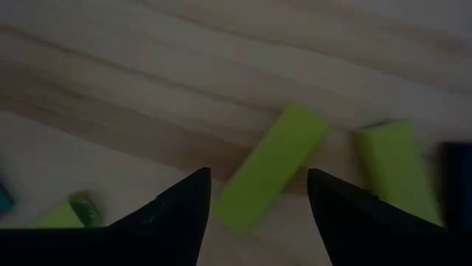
Give the depth of the green block at 285,147 relative to the camera. I need it in cm.

12.6 centimeters.

Find the left/right offset of the green block at 285,147 relative to the tips of the gripper. I need it in cm.

1.5 centimeters right.

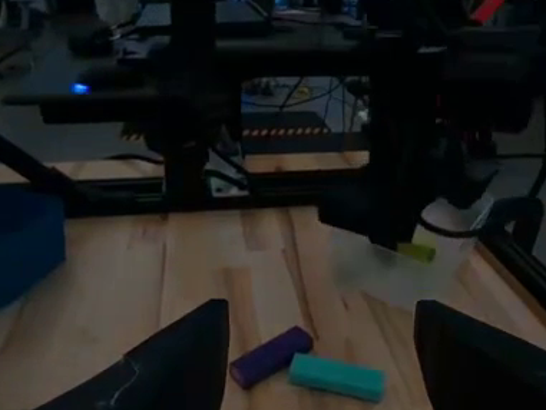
Give the depth of the dark purple block relative to the camera. I need it in cm.

39.3 centimeters.

Find the left/right offset of the dark purple block relative to the tips of the gripper. I need it in cm.

1.8 centimeters left.

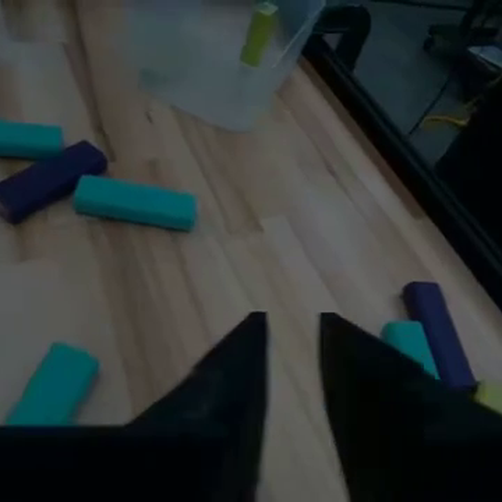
Give the depth of the yellow-green block at 494,391 relative to the camera. I need it in cm.

27.2 centimeters.

Find the left/right offset of the yellow-green block at 494,391 relative to the tips of the gripper. I need it in cm.

13.8 centimeters right.

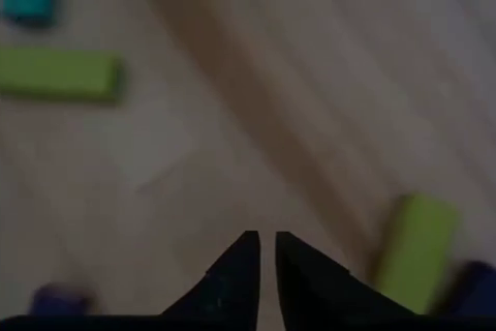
Give the depth of the yellow-green block at 412,264 relative to the camera. I need it in cm.

15.7 centimeters.

Find the left/right offset of the yellow-green block at 412,264 relative to the tips of the gripper. I need it in cm.

7.4 centimeters right.

